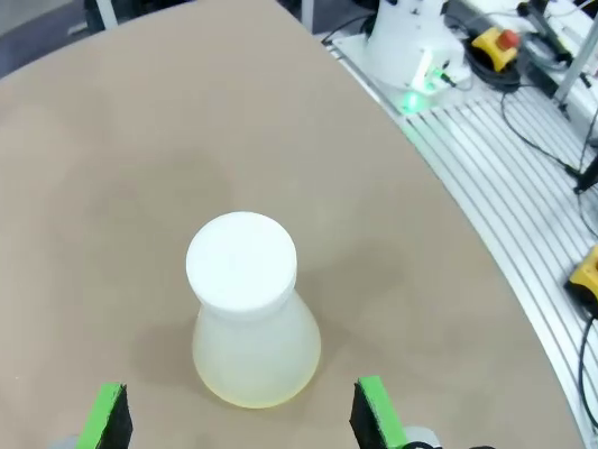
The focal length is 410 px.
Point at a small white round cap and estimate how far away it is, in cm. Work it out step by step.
Position in the image: (240, 255)
Edges: (186, 264), (296, 264)
Span in pixels = 296 - 186 = 110 px
Physical span ≈ 4.9 cm
Distance from the camera = focal length × physical span / span in pixels = 410 × 4.9 / 110 = 18.3 cm
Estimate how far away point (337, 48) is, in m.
0.683
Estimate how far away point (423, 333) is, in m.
0.329
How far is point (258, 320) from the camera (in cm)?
18.6
